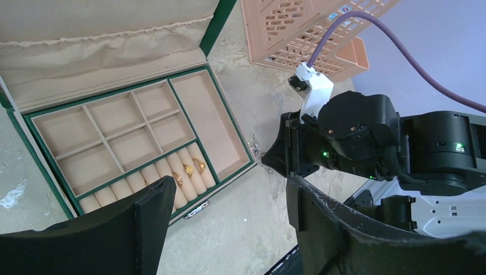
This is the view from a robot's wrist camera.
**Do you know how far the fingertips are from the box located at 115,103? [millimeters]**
203

